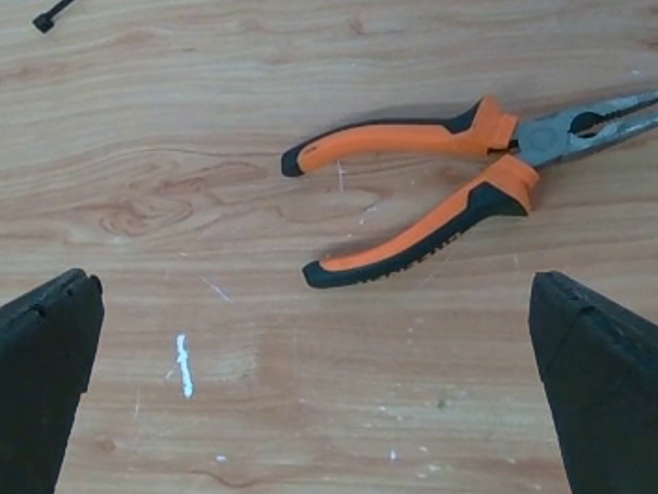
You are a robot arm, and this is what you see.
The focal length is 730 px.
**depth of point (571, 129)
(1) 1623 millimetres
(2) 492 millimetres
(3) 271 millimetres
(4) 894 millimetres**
3

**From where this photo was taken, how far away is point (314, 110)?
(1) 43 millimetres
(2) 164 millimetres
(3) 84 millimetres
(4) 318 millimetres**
4

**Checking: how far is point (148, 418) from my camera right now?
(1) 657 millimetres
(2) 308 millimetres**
2

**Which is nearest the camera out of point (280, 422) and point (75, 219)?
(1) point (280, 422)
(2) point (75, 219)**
1

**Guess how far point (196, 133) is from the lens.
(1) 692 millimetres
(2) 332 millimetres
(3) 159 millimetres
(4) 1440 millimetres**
2

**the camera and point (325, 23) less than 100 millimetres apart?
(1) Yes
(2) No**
2

